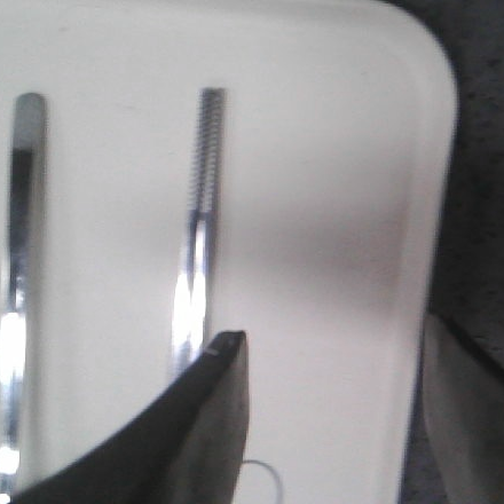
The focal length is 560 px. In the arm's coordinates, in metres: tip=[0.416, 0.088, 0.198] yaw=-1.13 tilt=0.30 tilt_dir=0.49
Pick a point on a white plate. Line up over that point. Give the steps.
White plate: at (337, 83)
Spot straight below the gripper: (345, 293)
Error right in the picture ≈ -0.001 m
Error up in the picture ≈ 0.071 m
Picture right, in the arm's axes = (cos(yaw), sin(yaw)) = (cos(-1.13), sin(-1.13)) = (0.427, -0.904)
Picture up, in the arm's axes = (-sin(yaw), cos(yaw)) = (0.904, 0.427)
Move = error right × picture right + error up × picture up = -0.001 × (0.427, -0.904) + 0.071 × (0.904, 0.427) = (0.064, 0.031) m
New position = tip + move = (0.416, 0.088) + (0.064, 0.031) = (0.480, 0.119) m
Length of the move = √(0.064² + 0.031²) = 0.071 m
Already lined up (within 0.02 m)? 0.071 ≥ 0.02, so no
